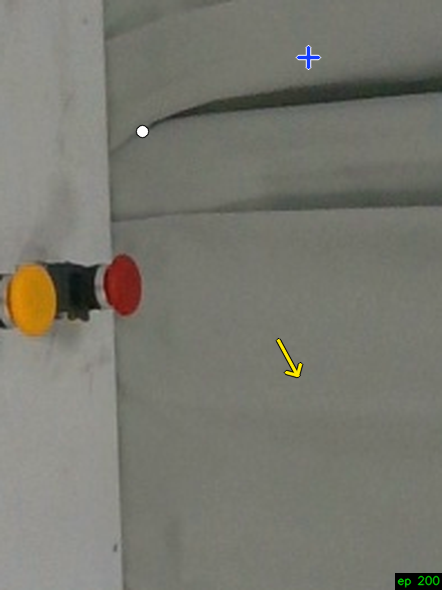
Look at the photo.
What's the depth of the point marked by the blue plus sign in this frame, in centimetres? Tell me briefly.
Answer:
Estimated at 59 centimetres.
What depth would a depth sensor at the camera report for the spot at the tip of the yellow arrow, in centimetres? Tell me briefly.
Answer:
Looks like 60 centimetres.
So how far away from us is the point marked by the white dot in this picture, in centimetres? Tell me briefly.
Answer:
67 centimetres.
